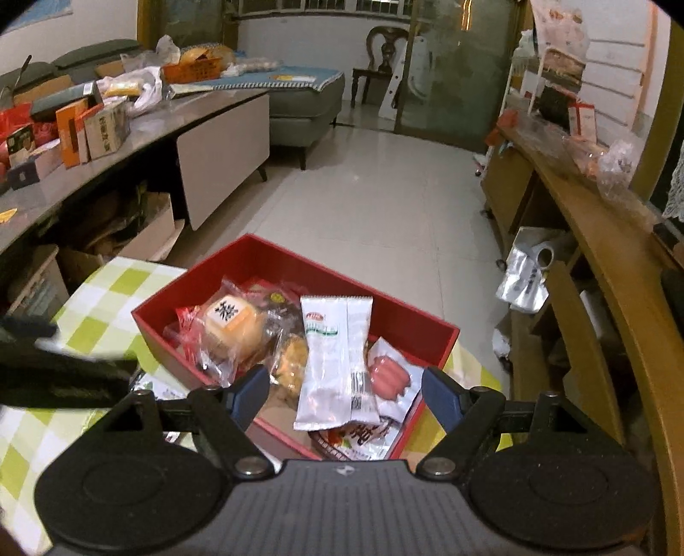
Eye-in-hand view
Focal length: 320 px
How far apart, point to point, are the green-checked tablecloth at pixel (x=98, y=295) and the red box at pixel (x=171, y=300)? roughly 0.184 meters
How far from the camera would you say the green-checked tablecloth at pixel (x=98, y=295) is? roughly 0.370 meters
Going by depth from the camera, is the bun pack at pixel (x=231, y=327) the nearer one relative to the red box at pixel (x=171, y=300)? yes
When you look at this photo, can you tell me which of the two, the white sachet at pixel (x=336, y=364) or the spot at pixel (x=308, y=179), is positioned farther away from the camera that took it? the spot at pixel (x=308, y=179)
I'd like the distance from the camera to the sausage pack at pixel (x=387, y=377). roughly 0.306 meters
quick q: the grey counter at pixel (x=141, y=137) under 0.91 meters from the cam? yes
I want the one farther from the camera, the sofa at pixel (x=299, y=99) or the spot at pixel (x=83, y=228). the sofa at pixel (x=299, y=99)
